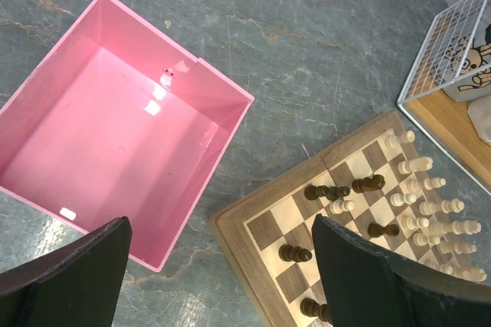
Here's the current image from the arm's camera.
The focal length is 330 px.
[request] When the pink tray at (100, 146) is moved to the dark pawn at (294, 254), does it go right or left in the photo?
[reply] right
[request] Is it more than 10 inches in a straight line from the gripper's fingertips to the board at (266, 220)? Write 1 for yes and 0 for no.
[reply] 0
